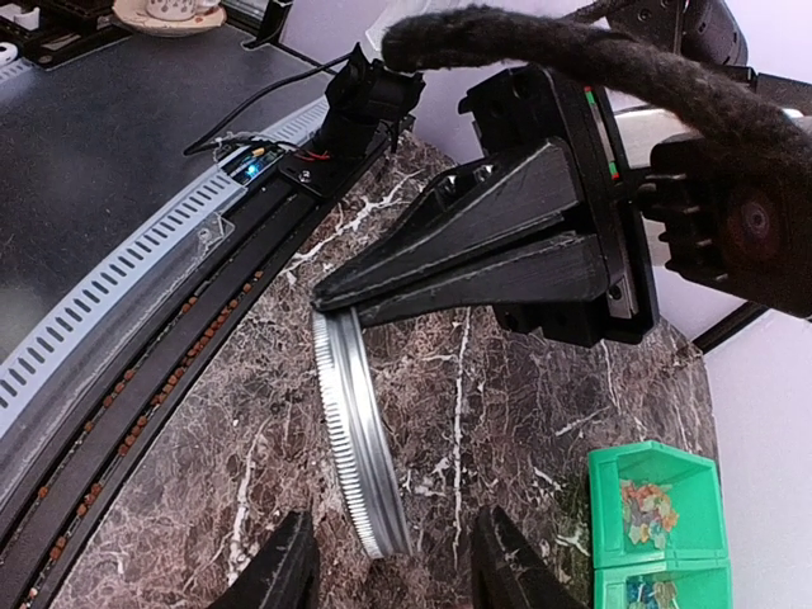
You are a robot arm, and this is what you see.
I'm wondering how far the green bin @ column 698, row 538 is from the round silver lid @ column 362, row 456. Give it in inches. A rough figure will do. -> Roughly 20 inches.
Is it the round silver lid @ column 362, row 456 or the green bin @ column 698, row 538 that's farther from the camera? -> The more distant is the green bin.
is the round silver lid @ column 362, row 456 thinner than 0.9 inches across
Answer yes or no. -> Yes.
